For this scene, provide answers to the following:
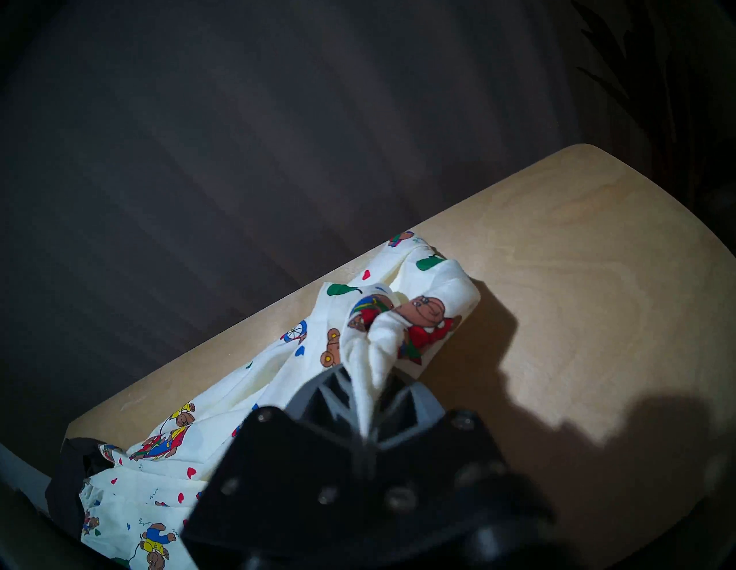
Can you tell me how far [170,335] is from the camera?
1.06 m

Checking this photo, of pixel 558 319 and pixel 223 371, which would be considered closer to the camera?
pixel 558 319

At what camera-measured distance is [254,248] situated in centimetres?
86.6

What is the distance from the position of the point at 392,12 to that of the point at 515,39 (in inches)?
11.55

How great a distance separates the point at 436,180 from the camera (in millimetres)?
769

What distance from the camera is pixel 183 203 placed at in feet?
2.45

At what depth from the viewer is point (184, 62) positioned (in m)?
0.52

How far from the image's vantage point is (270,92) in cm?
58.7

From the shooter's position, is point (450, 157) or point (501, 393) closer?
point (501, 393)

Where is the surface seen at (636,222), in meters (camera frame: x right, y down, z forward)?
(0.178, -0.040, 0.151)

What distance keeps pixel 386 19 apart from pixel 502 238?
602mm

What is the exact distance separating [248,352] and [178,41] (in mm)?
705

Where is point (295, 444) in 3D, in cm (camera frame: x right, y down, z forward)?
(-1.7, 4.0, 6.7)

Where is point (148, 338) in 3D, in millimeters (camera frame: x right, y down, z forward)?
(-897, 227, 1059)

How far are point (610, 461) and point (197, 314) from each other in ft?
3.89

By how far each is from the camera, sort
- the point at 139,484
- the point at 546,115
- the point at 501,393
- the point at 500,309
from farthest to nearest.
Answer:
1. the point at 546,115
2. the point at 139,484
3. the point at 500,309
4. the point at 501,393

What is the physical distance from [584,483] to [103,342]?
1.57 meters

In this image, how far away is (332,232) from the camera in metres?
0.85

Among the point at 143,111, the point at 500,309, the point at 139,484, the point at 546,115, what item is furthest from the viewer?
the point at 546,115

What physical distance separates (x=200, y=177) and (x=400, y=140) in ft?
1.77

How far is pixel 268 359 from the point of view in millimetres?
227

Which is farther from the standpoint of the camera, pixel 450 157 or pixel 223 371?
pixel 450 157

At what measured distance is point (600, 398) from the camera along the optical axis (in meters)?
0.11
